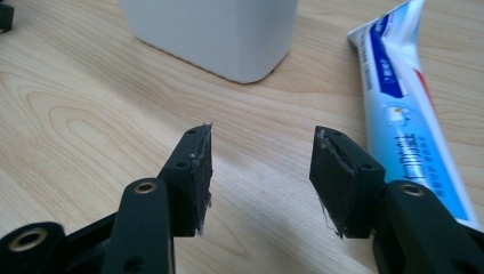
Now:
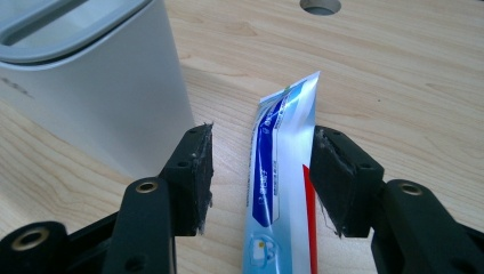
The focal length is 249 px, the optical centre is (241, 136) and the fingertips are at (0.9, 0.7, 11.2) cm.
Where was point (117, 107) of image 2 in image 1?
out of view
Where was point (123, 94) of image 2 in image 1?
out of view
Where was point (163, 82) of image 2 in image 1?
out of view
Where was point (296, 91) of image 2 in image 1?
[403, 6]
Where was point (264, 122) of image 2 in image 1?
[373, 30]
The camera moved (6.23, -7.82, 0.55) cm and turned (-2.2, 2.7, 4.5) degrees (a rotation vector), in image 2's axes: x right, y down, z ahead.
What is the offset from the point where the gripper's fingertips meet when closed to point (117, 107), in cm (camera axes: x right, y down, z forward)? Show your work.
Match in image 1: out of view, so can't triangulate
Depth by eye ≈ 11.8 cm
Right of the camera = (x - centre x) · depth / focal length = (117 - 241) · 11.8 / 249 = -5.9 cm
Down from the camera = (y - centre y) · depth / focal length = (107 - 136) · 11.8 / 249 = -1.4 cm
Offset = (right, down, depth) - fingertips = (-5.9, -1.4, 11.8) - (0.9, 0.7, 11.2) = (-6.8, -2.1, 0.6) cm
Between the fingers? no
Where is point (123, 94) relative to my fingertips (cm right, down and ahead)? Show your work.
Match in image 1: out of view, so can't triangulate
Depth by eye ≈ 11.7 cm
Right of the camera = (x - centre x) · depth / focal length = (123 - 241) · 11.7 / 249 = -5.5 cm
Down from the camera = (y - centre y) · depth / focal length = (94 - 136) · 11.7 / 249 = -2.0 cm
Offset = (right, down, depth) - fingertips = (-5.5, -2.0, 11.7) - (0.9, 0.7, 11.2) = (-6.4, -2.7, 0.5) cm
Between the fingers? no
